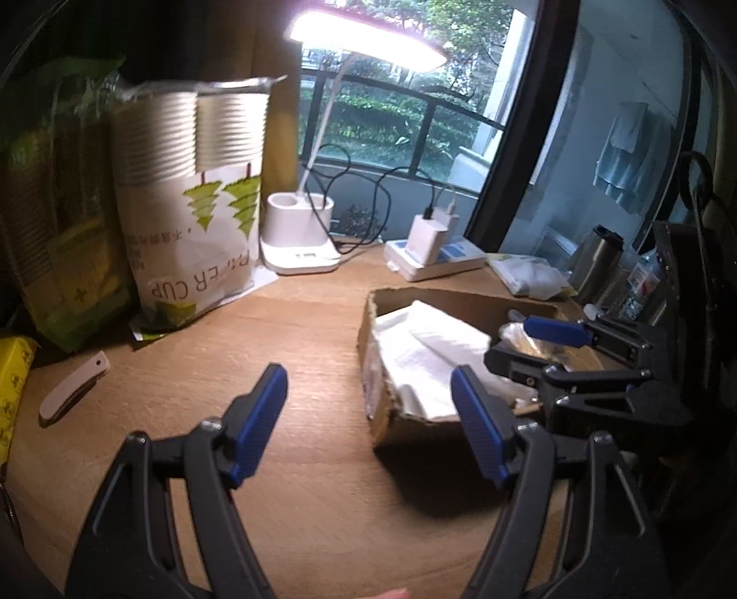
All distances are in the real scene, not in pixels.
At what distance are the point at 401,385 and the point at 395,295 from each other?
111 millimetres

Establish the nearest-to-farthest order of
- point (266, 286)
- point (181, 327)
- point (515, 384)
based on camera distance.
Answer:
point (515, 384) < point (181, 327) < point (266, 286)

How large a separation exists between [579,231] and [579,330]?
7.786ft

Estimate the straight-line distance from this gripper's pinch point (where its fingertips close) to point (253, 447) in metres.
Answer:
0.067

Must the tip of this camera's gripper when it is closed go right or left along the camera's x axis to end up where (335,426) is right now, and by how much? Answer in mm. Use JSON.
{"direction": "left", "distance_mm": 24}

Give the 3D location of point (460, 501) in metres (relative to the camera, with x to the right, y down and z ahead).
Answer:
(0.075, 0.161, 0.170)

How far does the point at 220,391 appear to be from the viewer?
0.659 ft

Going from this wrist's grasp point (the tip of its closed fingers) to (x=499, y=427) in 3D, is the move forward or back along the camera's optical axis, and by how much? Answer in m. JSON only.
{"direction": "back", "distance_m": 0.056}

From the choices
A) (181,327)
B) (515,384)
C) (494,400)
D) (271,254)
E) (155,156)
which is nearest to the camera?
(494,400)

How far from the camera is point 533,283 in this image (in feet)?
1.426

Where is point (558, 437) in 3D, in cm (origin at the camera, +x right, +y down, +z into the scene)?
(6.4, 4.7, 6.8)

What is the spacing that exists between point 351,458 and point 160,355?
0.620 feet

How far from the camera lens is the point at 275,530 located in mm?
130

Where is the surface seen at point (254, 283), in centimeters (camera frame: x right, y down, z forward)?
(-12.9, -1.6, 31.2)

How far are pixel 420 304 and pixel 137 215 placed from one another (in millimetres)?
254

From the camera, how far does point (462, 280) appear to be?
0.438 m

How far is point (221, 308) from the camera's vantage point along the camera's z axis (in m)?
0.270

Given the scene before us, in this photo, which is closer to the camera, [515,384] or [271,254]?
[515,384]

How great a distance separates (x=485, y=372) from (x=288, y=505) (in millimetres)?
169

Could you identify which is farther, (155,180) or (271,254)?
(271,254)

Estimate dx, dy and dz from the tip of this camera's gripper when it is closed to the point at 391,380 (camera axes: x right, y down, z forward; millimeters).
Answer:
(16, 17, 40)

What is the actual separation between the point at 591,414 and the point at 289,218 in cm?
35.6

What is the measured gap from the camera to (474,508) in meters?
0.165

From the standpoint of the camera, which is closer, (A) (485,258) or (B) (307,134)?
(A) (485,258)

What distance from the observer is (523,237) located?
216.1 cm

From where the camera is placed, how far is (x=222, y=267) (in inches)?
9.45

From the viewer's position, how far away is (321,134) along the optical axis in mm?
307
